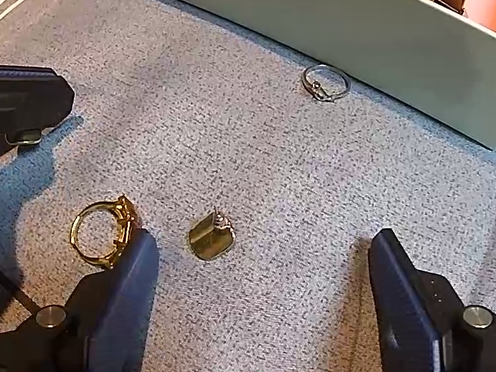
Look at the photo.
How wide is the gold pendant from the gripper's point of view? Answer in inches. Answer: about 0.6 in
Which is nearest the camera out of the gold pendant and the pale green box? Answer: the gold pendant
